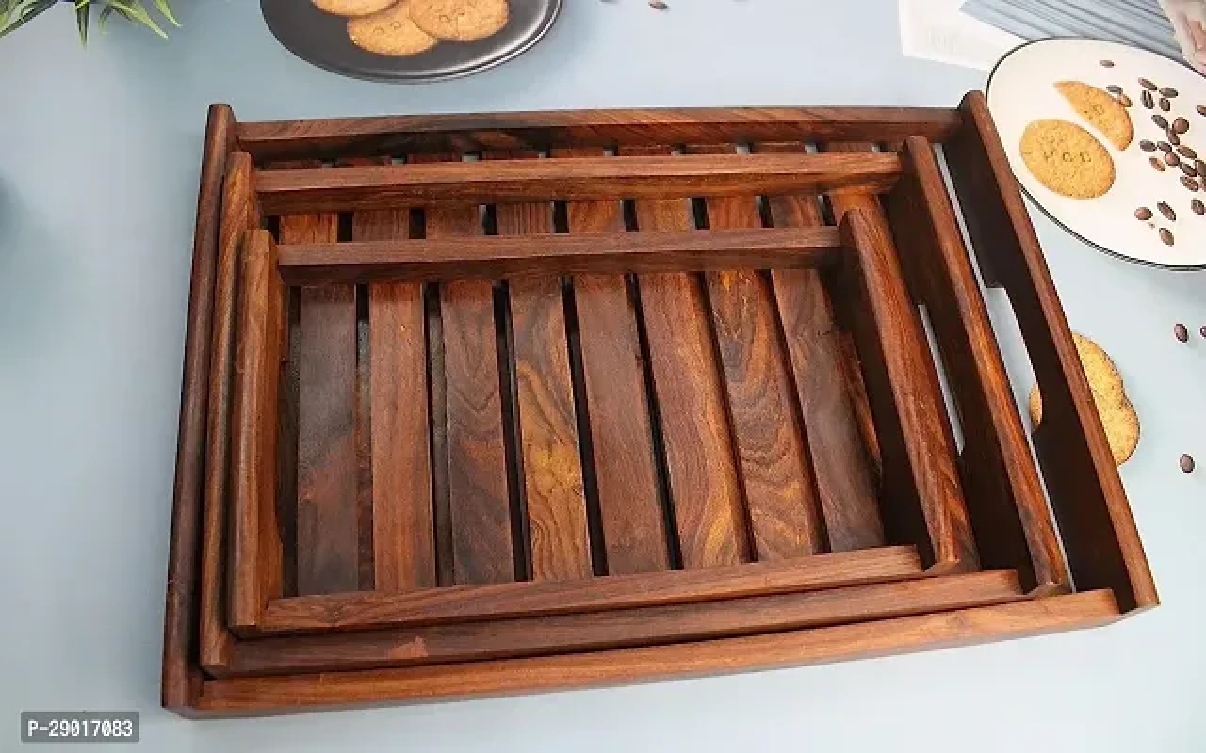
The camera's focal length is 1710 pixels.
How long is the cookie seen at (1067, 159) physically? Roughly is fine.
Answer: 5 centimeters.
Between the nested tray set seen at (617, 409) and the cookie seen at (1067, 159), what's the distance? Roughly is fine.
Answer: 29 centimeters.
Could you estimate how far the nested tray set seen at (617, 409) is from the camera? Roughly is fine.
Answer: 74 centimeters.
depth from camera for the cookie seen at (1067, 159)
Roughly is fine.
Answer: 86 centimeters.
